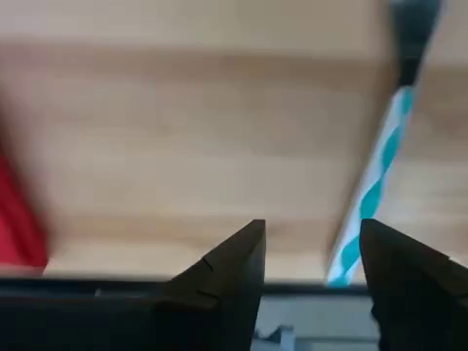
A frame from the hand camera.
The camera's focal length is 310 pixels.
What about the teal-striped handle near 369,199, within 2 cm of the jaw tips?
Nope.
